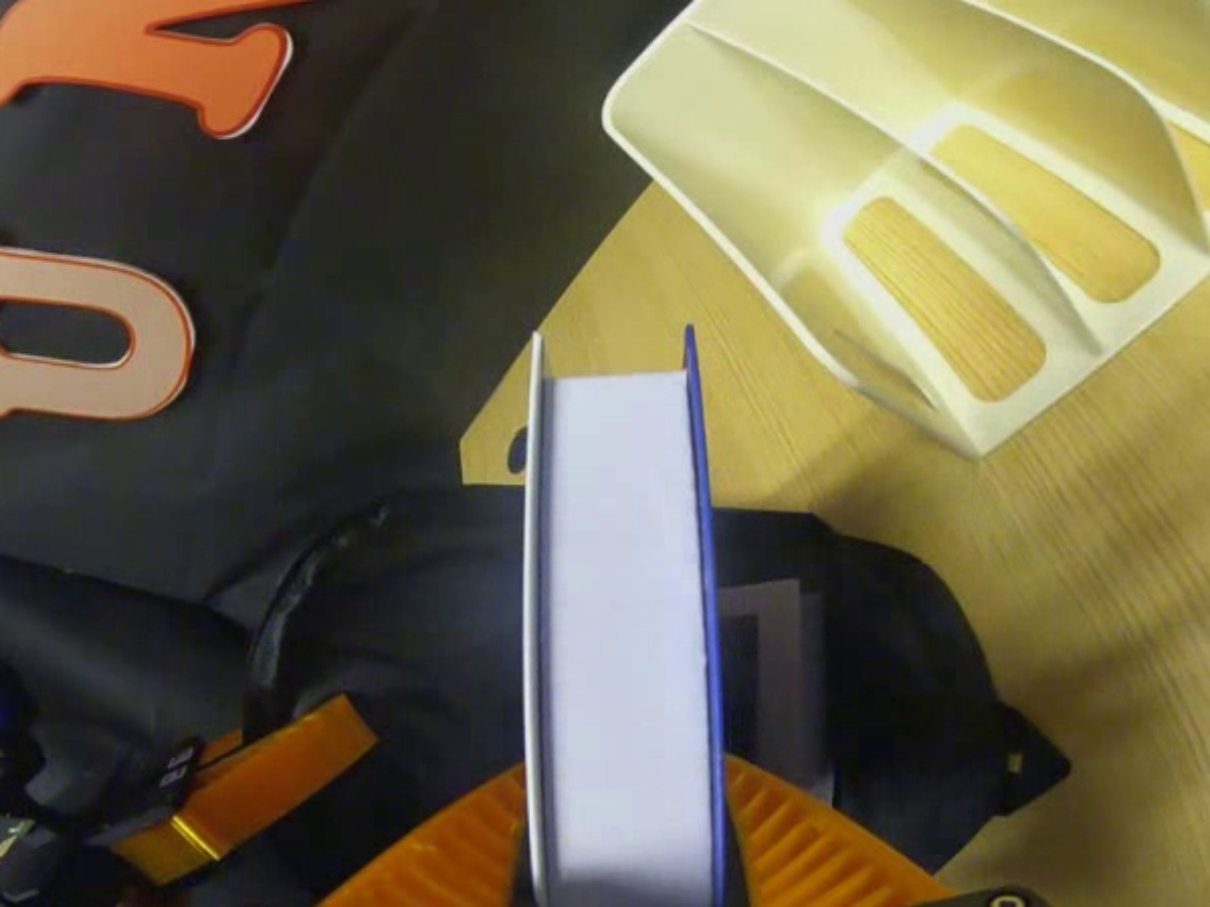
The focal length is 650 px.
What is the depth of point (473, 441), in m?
0.833
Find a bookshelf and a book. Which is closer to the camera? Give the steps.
Bookshelf: at (986, 97), depth ≈ 27.4 cm
Book: at (621, 708), depth ≈ 10.8 cm
Compare the depths: 10.8 < 27.4
Closer to the camera: book
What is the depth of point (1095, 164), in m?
0.222
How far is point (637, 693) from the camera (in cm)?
10.9
